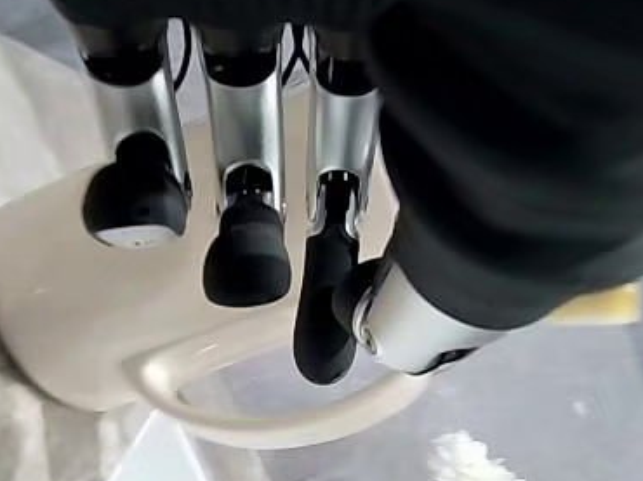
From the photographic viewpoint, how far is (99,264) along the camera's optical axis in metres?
0.166

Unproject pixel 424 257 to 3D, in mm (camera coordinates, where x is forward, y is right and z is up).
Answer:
(77, 15, -3)

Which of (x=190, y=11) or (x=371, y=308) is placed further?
(x=371, y=308)

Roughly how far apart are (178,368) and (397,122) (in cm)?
13.9

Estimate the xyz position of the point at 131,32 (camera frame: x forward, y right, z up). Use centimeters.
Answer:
(11.0, -3.6, 3.9)

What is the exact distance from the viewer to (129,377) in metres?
0.178

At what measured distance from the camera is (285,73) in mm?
172

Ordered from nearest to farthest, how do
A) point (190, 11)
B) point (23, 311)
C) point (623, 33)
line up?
point (623, 33), point (190, 11), point (23, 311)

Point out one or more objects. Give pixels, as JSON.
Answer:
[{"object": "cream cup", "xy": [82, 322]}]

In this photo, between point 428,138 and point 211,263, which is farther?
point 211,263

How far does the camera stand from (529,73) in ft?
0.170

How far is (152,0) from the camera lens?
7.3 centimetres

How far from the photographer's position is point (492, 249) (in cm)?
6.8

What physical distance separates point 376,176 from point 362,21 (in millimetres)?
106

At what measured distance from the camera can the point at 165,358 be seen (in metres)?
0.176

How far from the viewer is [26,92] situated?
0.822 ft

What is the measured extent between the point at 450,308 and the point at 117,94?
0.278 feet
